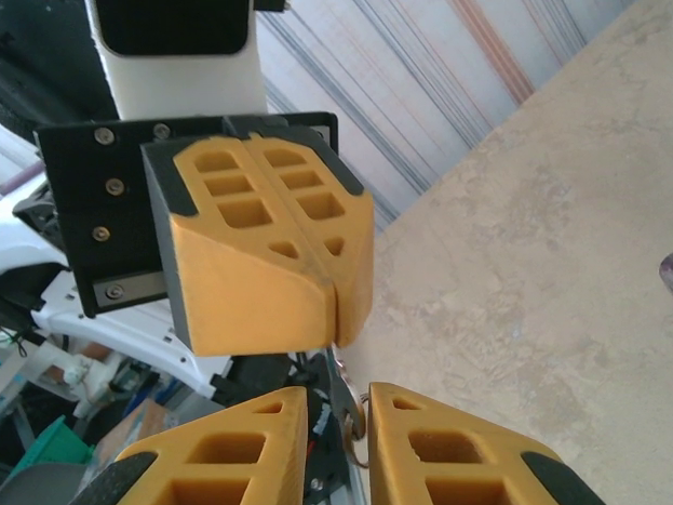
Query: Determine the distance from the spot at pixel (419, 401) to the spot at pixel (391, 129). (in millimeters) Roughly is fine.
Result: 654
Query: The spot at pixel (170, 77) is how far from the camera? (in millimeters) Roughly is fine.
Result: 127
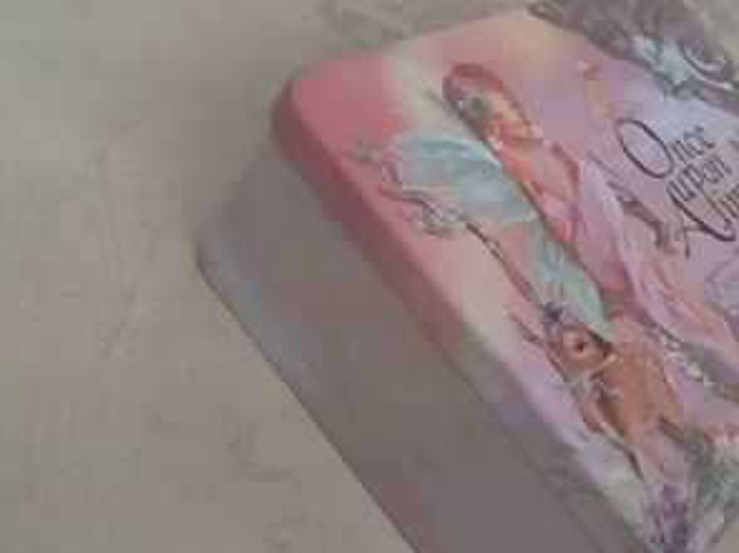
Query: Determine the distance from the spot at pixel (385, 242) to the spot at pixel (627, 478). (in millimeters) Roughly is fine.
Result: 92
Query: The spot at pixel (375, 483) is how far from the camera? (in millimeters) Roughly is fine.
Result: 320
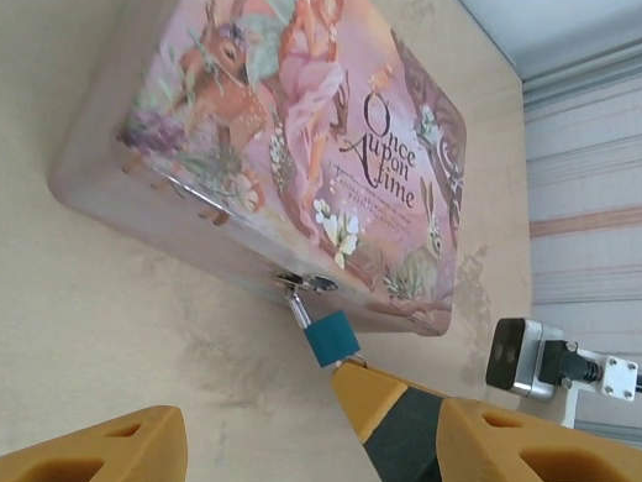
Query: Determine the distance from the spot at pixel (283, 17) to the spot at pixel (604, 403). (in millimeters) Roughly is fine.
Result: 684
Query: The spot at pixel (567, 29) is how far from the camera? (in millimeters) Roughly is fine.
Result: 783
